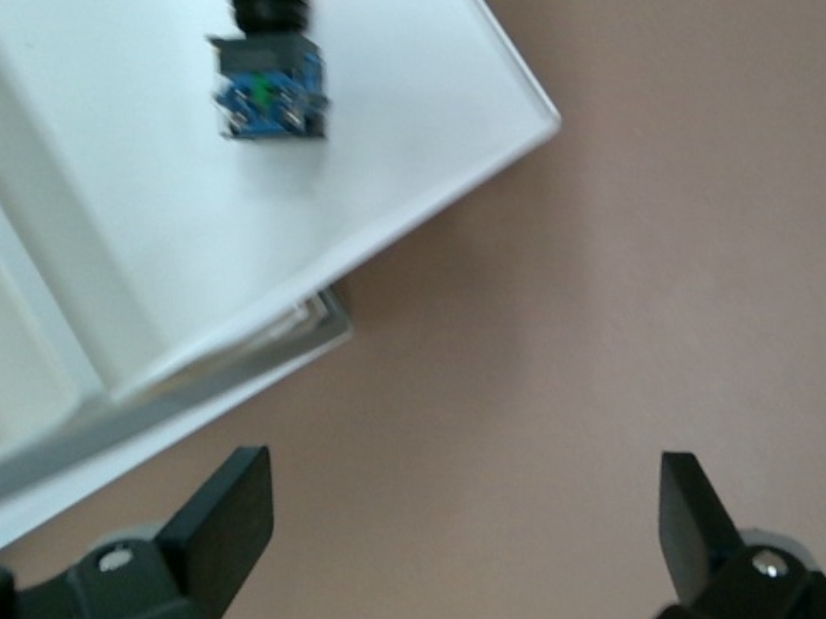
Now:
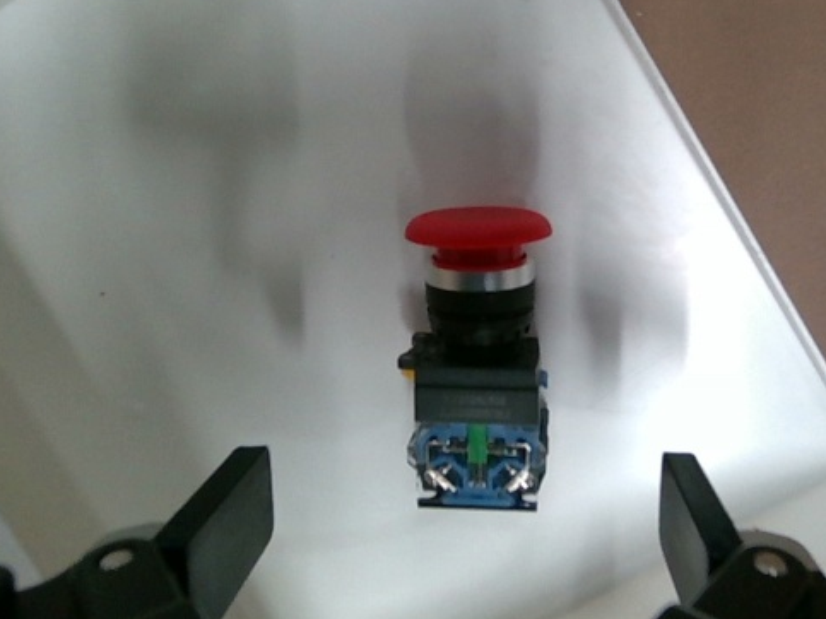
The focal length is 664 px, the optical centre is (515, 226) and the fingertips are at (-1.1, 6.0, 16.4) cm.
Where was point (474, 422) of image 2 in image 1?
[256, 73]
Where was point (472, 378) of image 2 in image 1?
[252, 39]
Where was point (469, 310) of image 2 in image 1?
out of view
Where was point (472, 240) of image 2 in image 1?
out of view
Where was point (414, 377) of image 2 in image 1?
[217, 43]
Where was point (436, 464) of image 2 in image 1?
[234, 107]
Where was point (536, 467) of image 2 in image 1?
[301, 106]
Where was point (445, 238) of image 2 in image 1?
out of view
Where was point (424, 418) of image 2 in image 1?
[224, 71]
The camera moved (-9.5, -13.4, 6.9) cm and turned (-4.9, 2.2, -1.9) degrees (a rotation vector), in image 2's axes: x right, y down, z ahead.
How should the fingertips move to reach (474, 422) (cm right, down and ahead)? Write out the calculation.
In image 1: (256, 73)
Lens distortion: small
Corrected for the turn = (256, 73) rotated by (4.9, -2.2, 1.9) degrees = (226, -1)
Disparity in y = -1 − 422 = -423 px
Pixels from centre = -1 − 226 = -227 px
Depth = (focal length × move down − pixels from centre × move ahead) / disparity = (664 × (-13.4) − (-227) × 6.9) / (-423) = (-8897.6 − (-1566.3)) / (-423) = -7331.3 / (-423) = 17.3 cm
Right of the camera = (x − centre x) × depth / focal length = (474 − 515) × 17.3 / 664 = -1.1 cm
Down from the camera = (y − centre y) × depth / focal length = (422 − 226) × 17.3 / 664 = 5.1 cm
From the fingertips = (right, down, depth) − fingertips = (-1.1, 5.1, 17.3) − (-1.1, 6.0, 16.4) = (0.0, -0.9, 0.9) cm
Between the fingers? maybe
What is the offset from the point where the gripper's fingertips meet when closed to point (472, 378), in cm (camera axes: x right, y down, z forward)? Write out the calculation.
In image 1: (252, 39)
Lens distortion: small
Corrected for the turn = (252, 39) rotated by (4.9, -2.2, 1.9) degrees = (221, -37)
Disparity in y = -37 − 378 = -415 px
Pixels from centre = -37 − 226 = -263 px
Depth = (focal length × move down − pixels from centre × move ahead) / disparity = (664 × (-13.4) − (-263) × 6.9) / (-415) = (-8897.6 − (-1814.7)) / (-415) = -7082.9 / (-415) = 17.1 cm
Right of the camera = (x − centre x) × depth / focal length = (472 − 515) × 17.1 / 664 = -1.1 cm
Down from the camera = (y − centre y) × depth / focal length = (378 − 226) × 17.1 / 664 = 3.9 cm
From the fingertips = (right, down, depth) − fingertips = (-1.1, 3.9, 17.1) − (-1.1, 6.0, 16.4) = (0.0, -2.1, 0.7) cm
Between the fingers? no
